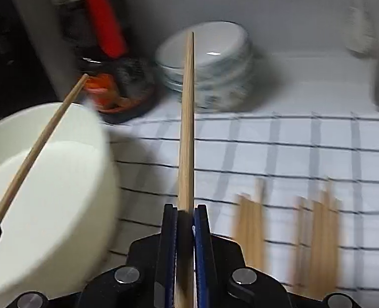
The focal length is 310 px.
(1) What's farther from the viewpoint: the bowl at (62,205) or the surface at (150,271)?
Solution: The bowl at (62,205)
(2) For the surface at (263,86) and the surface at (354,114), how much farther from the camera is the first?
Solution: Approximately 12.9 cm
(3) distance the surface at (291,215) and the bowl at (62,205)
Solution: Approximately 24.4 cm
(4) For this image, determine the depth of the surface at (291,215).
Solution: Approximately 27.3 cm
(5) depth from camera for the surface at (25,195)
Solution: Approximately 34.5 cm
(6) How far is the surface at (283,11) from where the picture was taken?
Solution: Approximately 37.7 cm
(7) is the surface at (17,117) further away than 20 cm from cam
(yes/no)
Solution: Yes
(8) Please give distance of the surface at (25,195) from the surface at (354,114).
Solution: Approximately 41.0 cm
